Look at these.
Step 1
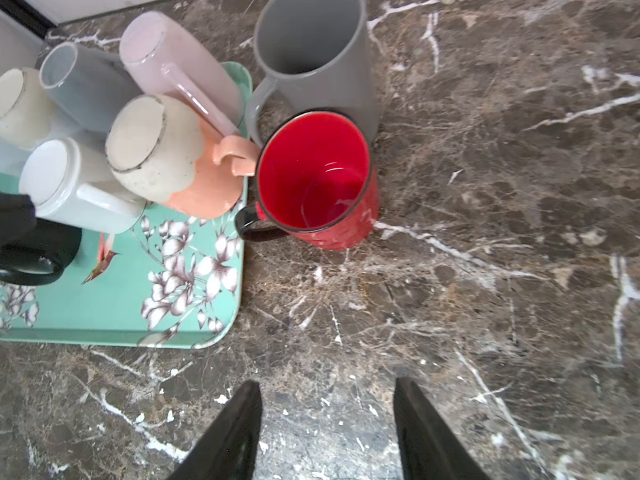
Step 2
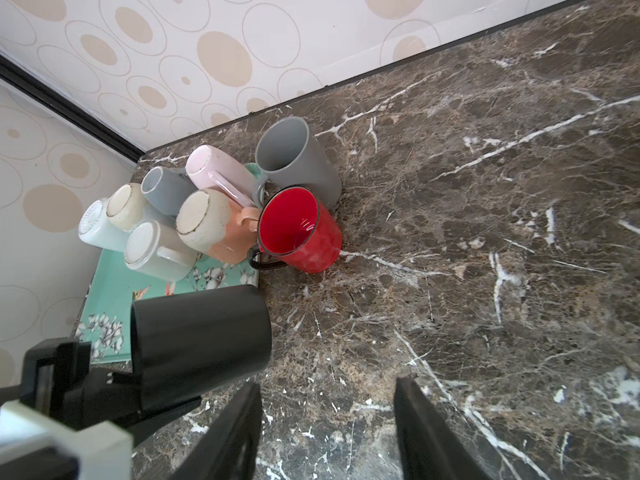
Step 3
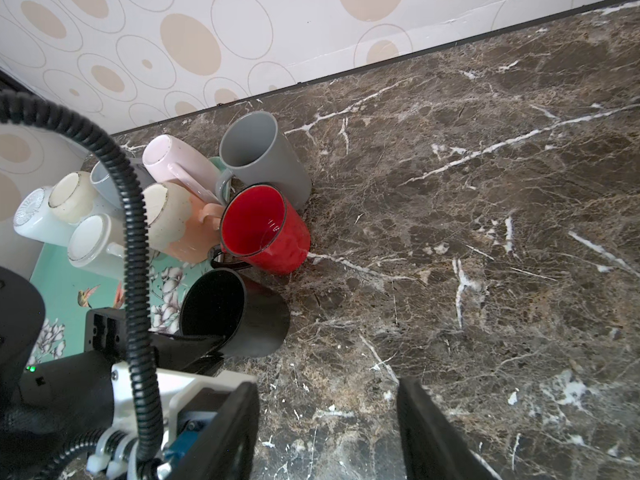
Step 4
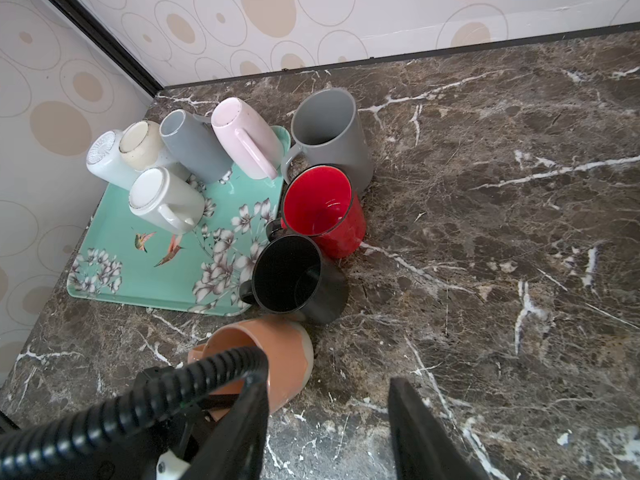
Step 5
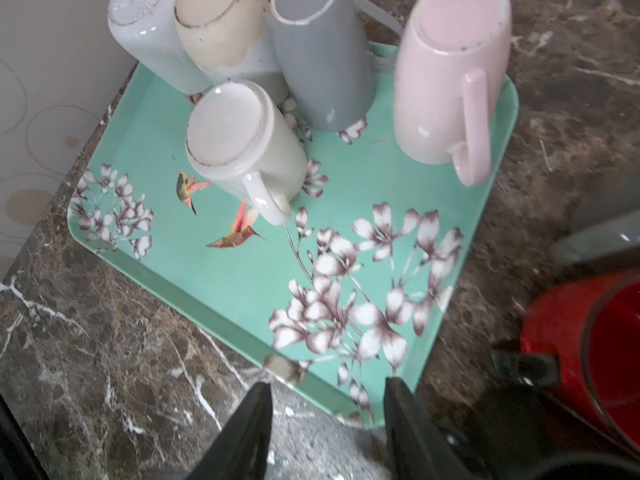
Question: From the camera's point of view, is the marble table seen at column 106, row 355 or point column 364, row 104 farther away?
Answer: marble table seen at column 106, row 355

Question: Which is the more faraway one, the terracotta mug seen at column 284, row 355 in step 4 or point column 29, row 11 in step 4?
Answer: point column 29, row 11 in step 4

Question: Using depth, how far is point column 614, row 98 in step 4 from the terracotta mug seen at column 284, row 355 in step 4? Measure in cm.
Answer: 46.6

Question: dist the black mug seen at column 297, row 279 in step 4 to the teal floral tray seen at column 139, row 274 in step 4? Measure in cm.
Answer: 32.2

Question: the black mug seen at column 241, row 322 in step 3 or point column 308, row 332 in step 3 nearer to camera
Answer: black mug seen at column 241, row 322 in step 3

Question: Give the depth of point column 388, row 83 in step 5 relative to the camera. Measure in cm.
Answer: 27.4

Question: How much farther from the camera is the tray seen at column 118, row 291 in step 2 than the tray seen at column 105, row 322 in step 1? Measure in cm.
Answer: 25.1

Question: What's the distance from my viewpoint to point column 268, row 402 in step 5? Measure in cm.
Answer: 9.3

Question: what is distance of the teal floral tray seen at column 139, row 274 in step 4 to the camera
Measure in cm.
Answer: 50.0

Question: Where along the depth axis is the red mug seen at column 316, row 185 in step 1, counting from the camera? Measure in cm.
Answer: 27.4

